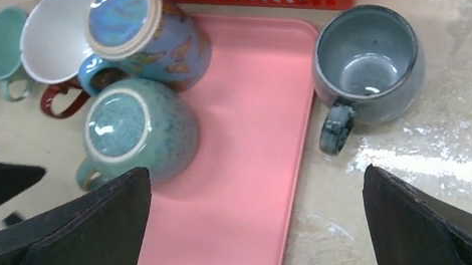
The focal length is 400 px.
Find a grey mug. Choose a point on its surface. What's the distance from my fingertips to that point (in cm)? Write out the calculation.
Where the fingertips would meet: at (255, 175), depth ≈ 14.9 cm
Grey mug: at (368, 58), depth ≈ 38.4 cm
Ahead = object depth − fingertip depth = 38.4 − 14.9 = 23.5 cm
Right of the fingertips ≈ 10.7 cm
Down from the fingertips ≈ -8.5 cm
Distance = √(ahead² + right² + down²) = √(23.5² + 10.7² + (-8.5)²) = 27.2 cm
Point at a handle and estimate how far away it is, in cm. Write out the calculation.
Location: (338, 121)
Edges: (324, 152), (347, 106)
Size in pixels = √((347 − 324)² + (152 − 106)²) = 51 px
Real size ≈ 4.3 cm
Distance from the camera = focal length × real size / size in pixels = 400 × 4.3 / 51 = 33.7 cm
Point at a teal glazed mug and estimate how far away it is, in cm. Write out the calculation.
Location: (141, 125)
Edges: (83, 136), (197, 126)
Size in pixels = √((197 − 83)² + (136 − 126)²) = 114 px
Real size ≈ 10.9 cm
Distance from the camera = focal length × real size / size in pixels = 400 × 10.9 / 114 = 38.2 cm
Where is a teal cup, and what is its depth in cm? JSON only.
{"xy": [0, 36], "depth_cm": 50.1}
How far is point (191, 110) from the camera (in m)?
0.42
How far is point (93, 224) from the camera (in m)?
0.10
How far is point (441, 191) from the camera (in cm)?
35.3
